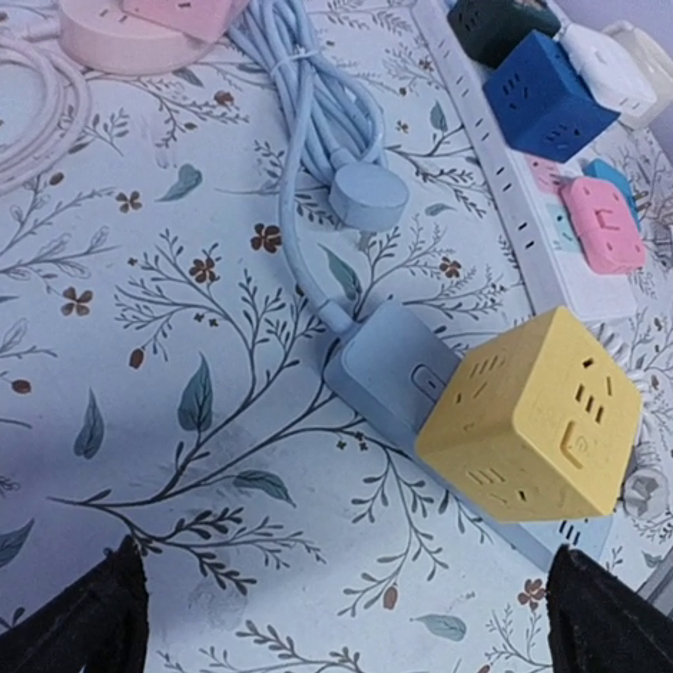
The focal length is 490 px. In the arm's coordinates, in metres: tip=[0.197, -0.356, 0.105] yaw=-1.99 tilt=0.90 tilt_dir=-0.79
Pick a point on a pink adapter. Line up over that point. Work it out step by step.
Pink adapter: at (603, 222)
Where the gripper would land: (244, 552)
Error right in the picture ≈ 0.199 m
Error up in the picture ≈ 0.182 m
Picture right, in the arm's axes = (cos(yaw), sin(yaw)) = (cos(-1.99), sin(-1.99)) = (-0.407, -0.913)
Picture up, in the arm's axes = (-sin(yaw), cos(yaw)) = (0.913, -0.407)
Move = error right × picture right + error up × picture up = 0.199 × (-0.407, -0.913) + 0.182 × (0.913, -0.407) = (0.085, -0.256) m
Goal = tip + move = (0.197, -0.356) + (0.085, -0.256) = (0.282, -0.612) m
Length of the move = √(0.085² + (-0.256)²) = 0.270 m
Lined up already (within 0.02 m)? 0.270 ≥ 0.02, so no
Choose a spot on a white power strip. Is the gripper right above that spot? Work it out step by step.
White power strip: at (559, 278)
Where the gripper would land: (244, 552)
Error right in the picture ≈ 0.163 m
Error up in the picture ≈ 0.142 m
Picture right, in the arm's axes = (cos(yaw), sin(yaw)) = (cos(-1.99), sin(-1.99)) = (-0.407, -0.913)
Picture up, in the arm's axes = (-sin(yaw), cos(yaw)) = (0.913, -0.407)
Move = error right × picture right + error up × picture up = 0.163 × (-0.407, -0.913) + 0.142 × (0.913, -0.407) = (0.063, -0.207) m
Goal = tip + move = (0.197, -0.356) + (0.063, -0.207) = (0.260, -0.563) m
Length of the move = √(0.063² + (-0.207)²) = 0.216 m
Lined up (within 0.02 m)? 0.216 ≥ 0.02, so no
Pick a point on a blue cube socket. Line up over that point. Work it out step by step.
Blue cube socket: at (546, 110)
Where the gripper would land: (244, 552)
Error right in the picture ≈ 0.141 m
Error up in the picture ≈ 0.231 m
Picture right, in the arm's axes = (cos(yaw), sin(yaw)) = (cos(-1.99), sin(-1.99)) = (-0.407, -0.913)
Picture up, in the arm's axes = (-sin(yaw), cos(yaw)) = (0.913, -0.407)
Move = error right × picture right + error up × picture up = 0.141 × (-0.407, -0.913) + 0.231 × (0.913, -0.407) = (0.154, -0.223) m
Goal = tip + move = (0.197, -0.356) + (0.154, -0.223) = (0.351, -0.579) m
Length of the move = √(0.154² + (-0.223)²) = 0.271 m
Lined up already (within 0.02 m)? 0.271 ≥ 0.02, so no
